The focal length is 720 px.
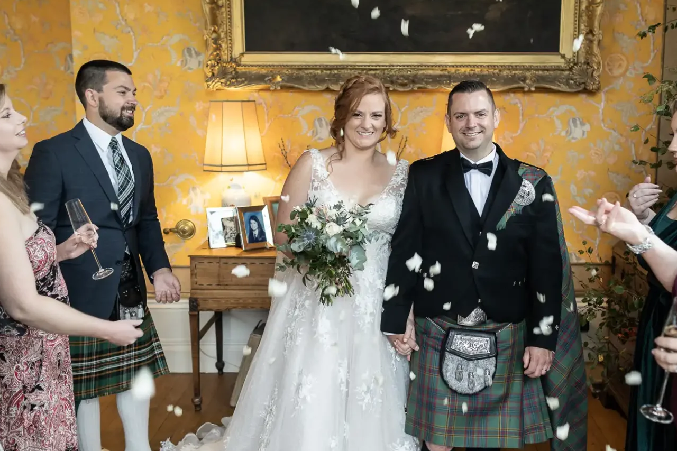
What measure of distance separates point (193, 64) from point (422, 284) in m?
2.49

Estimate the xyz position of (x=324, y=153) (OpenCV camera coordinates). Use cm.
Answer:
(-5, -27, 274)

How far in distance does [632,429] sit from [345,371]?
964 millimetres

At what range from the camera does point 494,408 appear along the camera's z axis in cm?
234

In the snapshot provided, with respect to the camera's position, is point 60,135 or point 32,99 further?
point 32,99

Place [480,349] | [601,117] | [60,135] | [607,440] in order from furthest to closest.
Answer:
[601,117], [607,440], [60,135], [480,349]

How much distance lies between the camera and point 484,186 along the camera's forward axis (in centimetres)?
234

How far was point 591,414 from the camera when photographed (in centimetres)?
373

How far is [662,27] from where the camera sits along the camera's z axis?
12.9 ft

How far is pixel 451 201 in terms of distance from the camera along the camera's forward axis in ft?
7.58

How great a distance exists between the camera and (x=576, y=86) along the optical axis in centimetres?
398

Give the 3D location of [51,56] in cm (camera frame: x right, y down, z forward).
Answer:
(-180, -106, 476)

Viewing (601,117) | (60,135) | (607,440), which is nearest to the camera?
(60,135)

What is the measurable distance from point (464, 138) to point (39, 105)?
3.41 m

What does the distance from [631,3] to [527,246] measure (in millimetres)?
2351

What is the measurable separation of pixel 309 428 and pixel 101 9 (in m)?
2.93

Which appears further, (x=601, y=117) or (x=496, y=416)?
(x=601, y=117)

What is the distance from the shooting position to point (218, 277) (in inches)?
153

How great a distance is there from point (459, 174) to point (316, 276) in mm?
598

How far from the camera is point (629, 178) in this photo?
4.11m

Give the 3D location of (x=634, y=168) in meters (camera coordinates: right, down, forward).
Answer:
(1.73, -0.33, 4.08)

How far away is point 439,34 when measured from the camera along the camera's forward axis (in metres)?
4.04

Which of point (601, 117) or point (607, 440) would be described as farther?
point (601, 117)
